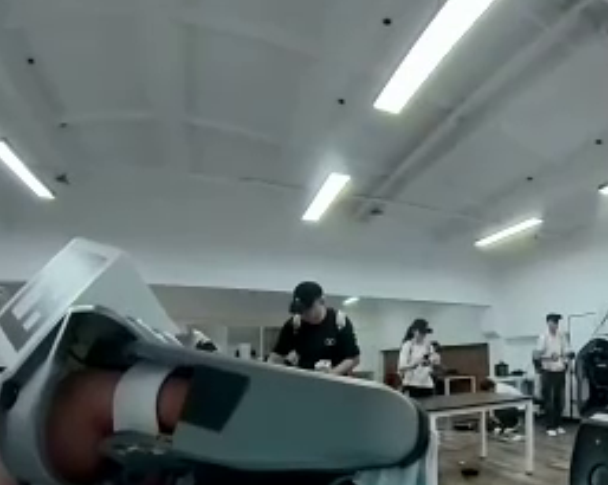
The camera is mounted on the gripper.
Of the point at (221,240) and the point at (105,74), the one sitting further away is the point at (221,240).
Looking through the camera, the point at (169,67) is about 346 centimetres away.
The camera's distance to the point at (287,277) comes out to 537 centimetres.
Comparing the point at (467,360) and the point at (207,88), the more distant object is the point at (467,360).
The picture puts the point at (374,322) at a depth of 585 centimetres.
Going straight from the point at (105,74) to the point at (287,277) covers 341 centimetres.
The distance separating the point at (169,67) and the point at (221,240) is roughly 249 centimetres.
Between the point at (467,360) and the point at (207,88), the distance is 529 centimetres.
